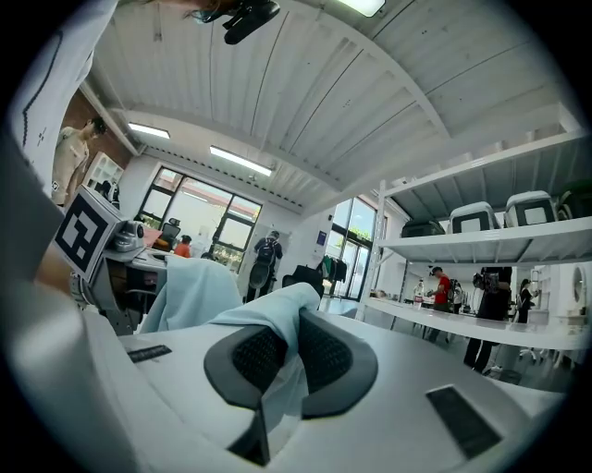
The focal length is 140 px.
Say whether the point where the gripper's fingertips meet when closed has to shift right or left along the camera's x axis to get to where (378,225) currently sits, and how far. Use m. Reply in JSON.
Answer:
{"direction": "right", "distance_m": 0.629}

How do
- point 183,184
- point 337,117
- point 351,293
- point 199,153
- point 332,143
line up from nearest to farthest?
point 337,117
point 332,143
point 199,153
point 183,184
point 351,293

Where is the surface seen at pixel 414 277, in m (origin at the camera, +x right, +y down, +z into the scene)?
(5.694, 2.031, 5.369)

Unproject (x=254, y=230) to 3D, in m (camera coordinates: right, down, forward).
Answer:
(-1.120, -0.133, 3.701)

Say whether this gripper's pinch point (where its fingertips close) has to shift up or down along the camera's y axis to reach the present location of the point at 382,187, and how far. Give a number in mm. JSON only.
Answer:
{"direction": "up", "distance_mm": 456}

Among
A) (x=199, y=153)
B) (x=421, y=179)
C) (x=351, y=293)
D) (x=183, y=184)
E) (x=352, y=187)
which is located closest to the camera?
(x=421, y=179)

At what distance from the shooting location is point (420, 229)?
78.0cm

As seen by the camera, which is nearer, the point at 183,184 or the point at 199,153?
the point at 199,153

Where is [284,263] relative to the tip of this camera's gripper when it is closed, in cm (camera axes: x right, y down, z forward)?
(-32.5, 75.7, 381.1)

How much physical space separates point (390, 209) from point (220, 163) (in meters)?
6.950

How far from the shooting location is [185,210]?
10.581ft

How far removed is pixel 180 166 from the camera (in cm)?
304.5

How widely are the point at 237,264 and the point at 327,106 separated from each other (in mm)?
3879

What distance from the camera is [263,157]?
2.498m

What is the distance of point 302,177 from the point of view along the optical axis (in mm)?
2836

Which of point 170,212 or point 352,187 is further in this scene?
point 170,212

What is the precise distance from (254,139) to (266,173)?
618 mm

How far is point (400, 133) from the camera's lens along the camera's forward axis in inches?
48.66

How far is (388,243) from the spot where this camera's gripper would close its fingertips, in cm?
97.5

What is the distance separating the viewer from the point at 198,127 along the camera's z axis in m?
1.657

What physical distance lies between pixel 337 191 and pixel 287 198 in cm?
172.9

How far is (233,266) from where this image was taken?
142.27 inches

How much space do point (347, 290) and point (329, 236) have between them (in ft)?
7.488

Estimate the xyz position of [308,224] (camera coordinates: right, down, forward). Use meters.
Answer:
(0.385, -0.326, 4.316)

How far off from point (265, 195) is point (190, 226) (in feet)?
7.444

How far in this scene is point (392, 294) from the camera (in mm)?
5244

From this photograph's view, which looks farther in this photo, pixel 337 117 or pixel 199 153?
pixel 199 153
